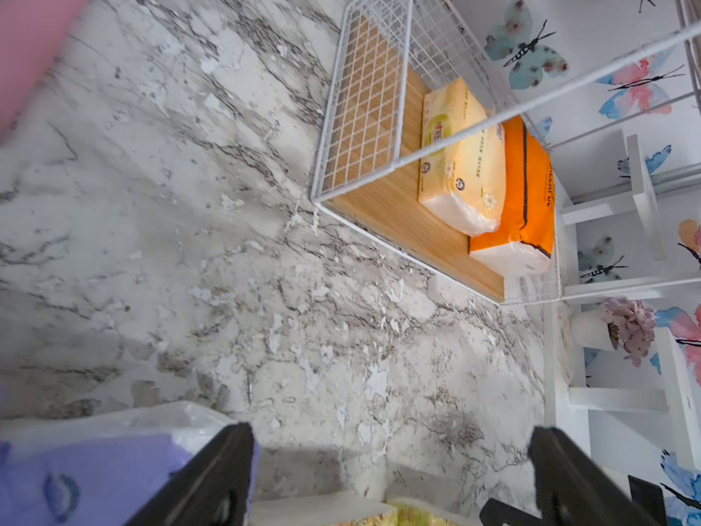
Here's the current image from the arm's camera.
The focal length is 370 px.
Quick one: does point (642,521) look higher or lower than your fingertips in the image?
In the image, point (642,521) appears lower than the fingertips.

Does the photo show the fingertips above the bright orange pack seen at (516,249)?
No.

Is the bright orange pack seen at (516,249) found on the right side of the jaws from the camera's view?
Yes.

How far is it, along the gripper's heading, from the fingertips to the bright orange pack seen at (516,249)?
28.1 centimetres or so.

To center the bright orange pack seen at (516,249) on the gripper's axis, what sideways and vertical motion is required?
The gripper should go 13.3 centimetres to the right and 10.3 centimetres down.

